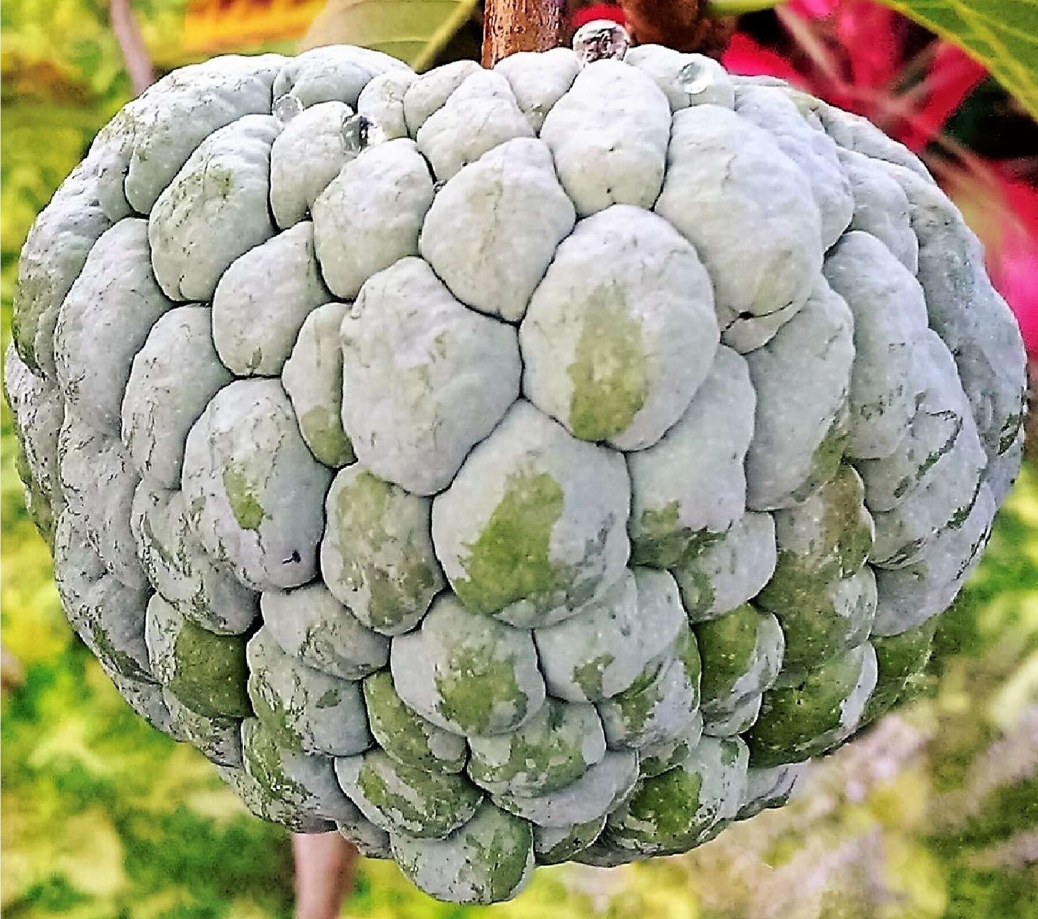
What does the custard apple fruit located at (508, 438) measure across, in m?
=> To fit around the custard apple fruit located at (508, 438), the fingers should spread 0.088 m.
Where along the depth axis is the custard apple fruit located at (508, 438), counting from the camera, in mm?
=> In camera coordinates, the custard apple fruit located at (508, 438) has a depth of 130 mm.
